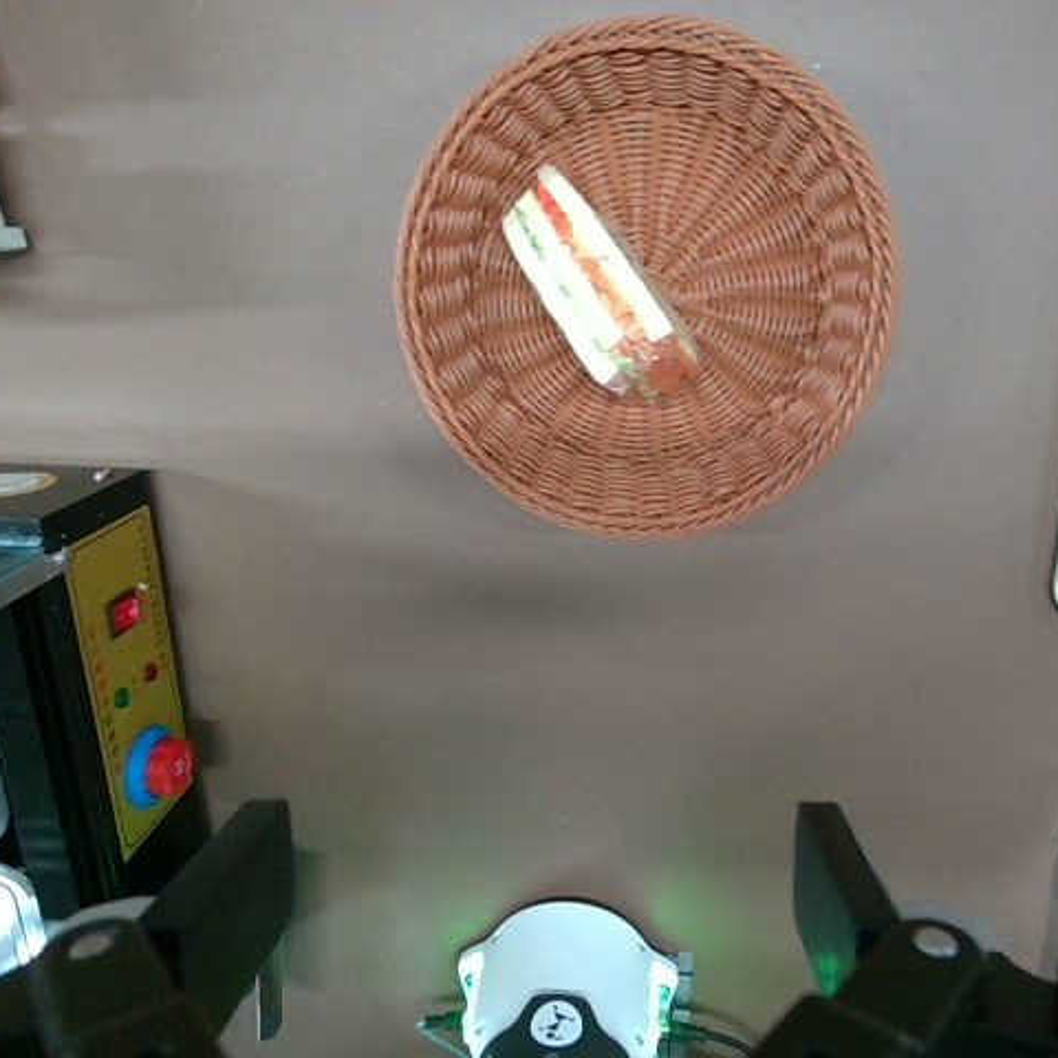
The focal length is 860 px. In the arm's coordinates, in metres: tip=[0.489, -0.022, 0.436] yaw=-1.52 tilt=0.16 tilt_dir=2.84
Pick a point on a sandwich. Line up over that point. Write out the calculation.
Sandwich: pixel (598, 285)
Spot straight below the gripper: (626, 422)
Offset right in the image ≈ -0.011 m
Offset up in the image ≈ 0.090 m
Image right, in the arm's axes = (cos(yaw), sin(yaw)) = (cos(-1.52), sin(-1.52)) = (0.051, -0.999)
Image up, in the arm's axes = (-sin(yaw), cos(yaw)) = (0.999, 0.051)
Move = offset right × image right + offset up × image up = -0.011 × (0.051, -0.999) + 0.090 × (0.999, 0.051) = (0.089, 0.016) m
Goal = tip + move = (0.489, -0.022) + (0.089, 0.016) = (0.578, -0.006) m
Length of the move = √(0.089² + 0.016²) = 0.090 m
Lined up before moving (within 0.02 m)? 0.090 ≥ 0.02, so no
